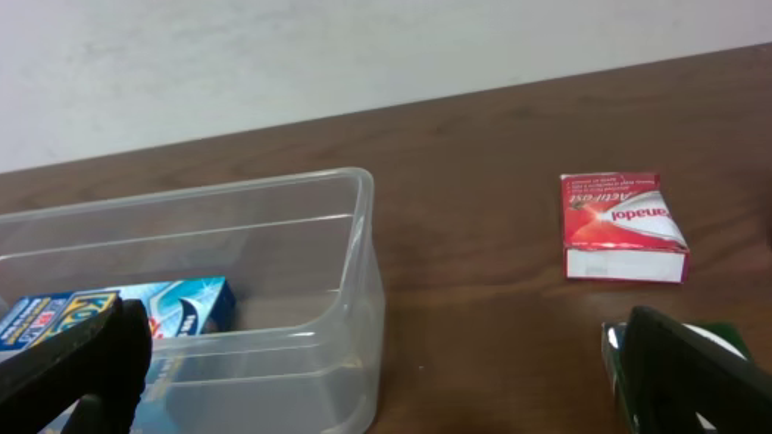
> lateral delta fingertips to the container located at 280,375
left by 47 millimetres
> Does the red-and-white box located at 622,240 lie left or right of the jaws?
right
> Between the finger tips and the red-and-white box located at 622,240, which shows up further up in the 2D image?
the red-and-white box located at 622,240
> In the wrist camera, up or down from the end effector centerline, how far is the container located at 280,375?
down by 100 millimetres
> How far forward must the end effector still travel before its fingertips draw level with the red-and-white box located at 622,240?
178 millimetres
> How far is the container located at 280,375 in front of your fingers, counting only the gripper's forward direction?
81 millimetres
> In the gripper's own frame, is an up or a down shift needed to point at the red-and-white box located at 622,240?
down
